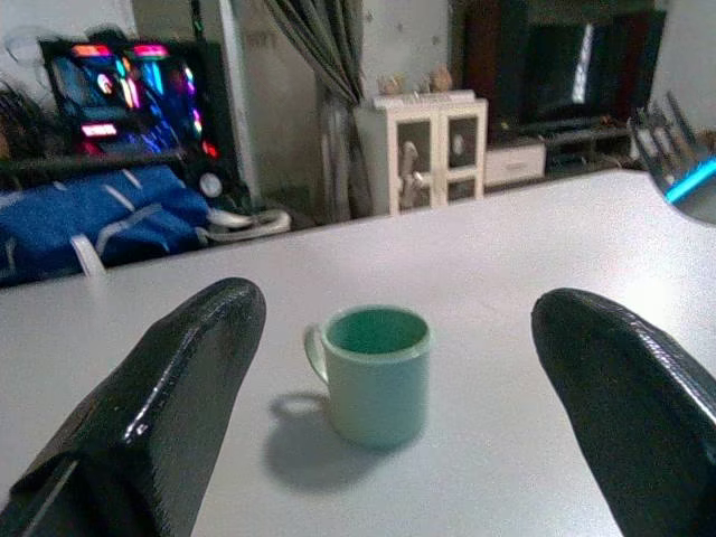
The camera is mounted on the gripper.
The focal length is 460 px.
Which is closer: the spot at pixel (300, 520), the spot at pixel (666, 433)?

The nearer one is the spot at pixel (666, 433).

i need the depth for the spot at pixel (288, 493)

Roughly 30.3 cm.

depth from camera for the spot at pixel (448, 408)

Somewhere near 37.6 cm.

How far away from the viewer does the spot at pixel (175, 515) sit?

Maybe 6.7 cm.

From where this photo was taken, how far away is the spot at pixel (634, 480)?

About 7.1 cm from the camera.

